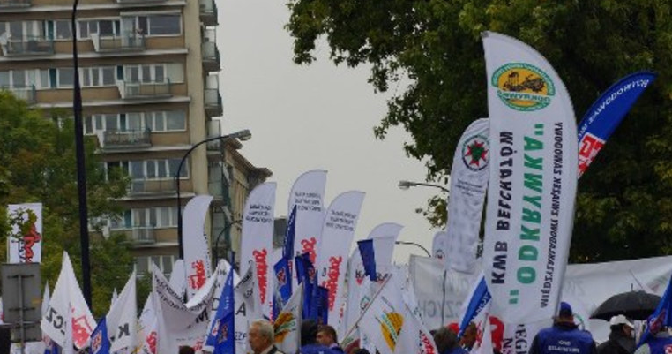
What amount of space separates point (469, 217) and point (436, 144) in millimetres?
18867

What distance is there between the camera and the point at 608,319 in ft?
93.7

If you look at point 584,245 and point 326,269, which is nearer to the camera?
point 326,269

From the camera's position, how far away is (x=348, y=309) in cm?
2761

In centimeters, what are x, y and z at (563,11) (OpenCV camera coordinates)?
(387, -282, 3797)

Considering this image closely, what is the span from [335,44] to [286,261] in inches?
617

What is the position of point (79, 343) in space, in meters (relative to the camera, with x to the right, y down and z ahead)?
(-3.44, 2.24, 30.03)

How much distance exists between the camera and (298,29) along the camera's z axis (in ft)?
148

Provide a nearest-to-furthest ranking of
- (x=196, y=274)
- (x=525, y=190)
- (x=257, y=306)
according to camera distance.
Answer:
1. (x=525, y=190)
2. (x=257, y=306)
3. (x=196, y=274)

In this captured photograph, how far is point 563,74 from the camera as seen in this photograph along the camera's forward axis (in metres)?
39.6

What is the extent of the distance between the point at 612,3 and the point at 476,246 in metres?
15.1

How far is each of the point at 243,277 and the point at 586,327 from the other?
173 inches

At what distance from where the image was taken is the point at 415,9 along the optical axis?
4198 cm

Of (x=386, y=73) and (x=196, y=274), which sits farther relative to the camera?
(x=386, y=73)

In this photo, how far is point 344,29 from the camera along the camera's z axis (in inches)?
1745

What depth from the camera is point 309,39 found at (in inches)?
1780

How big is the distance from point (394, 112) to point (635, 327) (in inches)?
748

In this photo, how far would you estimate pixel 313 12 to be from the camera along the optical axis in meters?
44.2

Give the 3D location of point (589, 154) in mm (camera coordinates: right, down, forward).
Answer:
(2657, -231, 23360)

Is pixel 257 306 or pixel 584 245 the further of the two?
pixel 584 245

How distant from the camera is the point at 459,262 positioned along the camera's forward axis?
23.0 metres

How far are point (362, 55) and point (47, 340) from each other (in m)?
13.1

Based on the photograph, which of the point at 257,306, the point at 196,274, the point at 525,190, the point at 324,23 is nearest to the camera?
the point at 525,190
